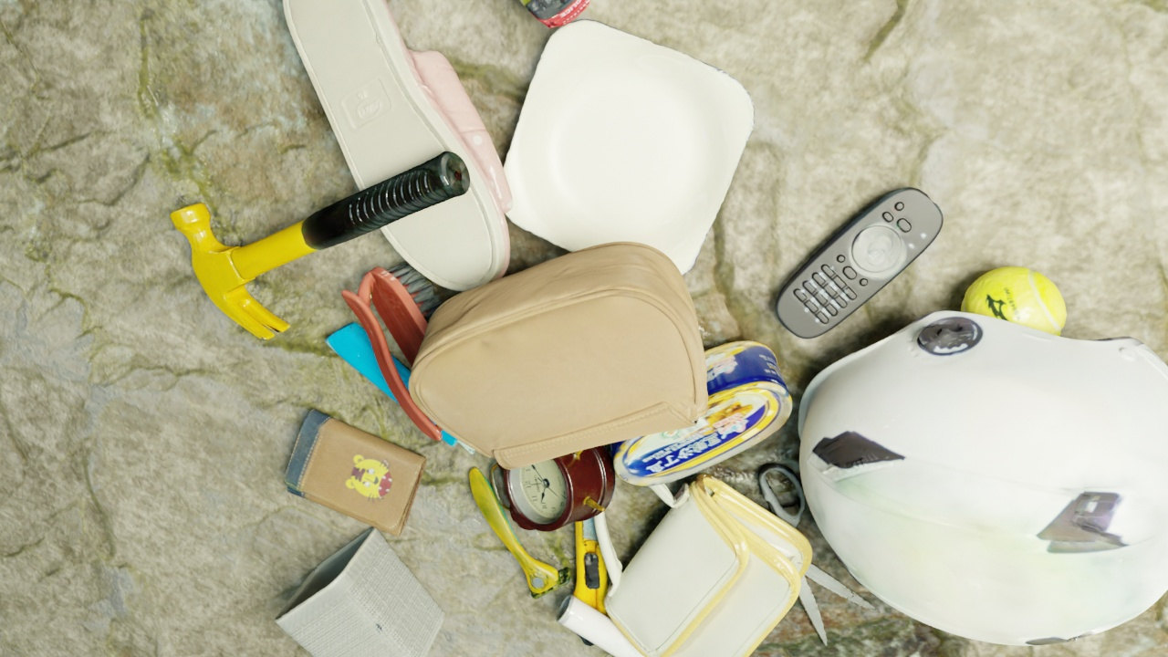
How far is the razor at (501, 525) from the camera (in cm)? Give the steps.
Edge pixels: (473, 467), (550, 591)
Real size across the line of sight ≈ 13.0 cm
Size in pixels = √((550 - 473)² + (591 - 467)²) = 146 px
Focal length ≈ 840 px
Distance = focal length × real size / size in pixels = 840 × 13.0 / 146 = 74.8 cm
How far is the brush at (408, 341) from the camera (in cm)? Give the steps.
Edge pixels: (360, 282), (440, 440)
Real size across the line of sight ≈ 14.4 cm
Size in pixels = √((440 - 360)² + (440 - 282)²) = 177 px
Distance = focal length × real size / size in pixels = 840 × 14.4 / 177 = 68.3 cm
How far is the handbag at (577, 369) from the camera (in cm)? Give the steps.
Edge pixels: (409, 393), (698, 323)
Real size across the line of sight ≈ 21.1 cm
Size in pixels = √((698 - 409)² + (393 - 323)²) = 297 px
Distance = focal length × real size / size in pixels = 840 × 21.1 / 297 = 59.7 cm
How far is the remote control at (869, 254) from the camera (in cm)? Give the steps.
Edge pixels: (782, 324), (929, 197)
Real size across the line of sight ≈ 14.3 cm
Size in pixels = √((929 - 782)² + (324 - 197)²) = 194 px
Distance = focal length × real size / size in pixels = 840 × 14.3 / 194 = 61.9 cm
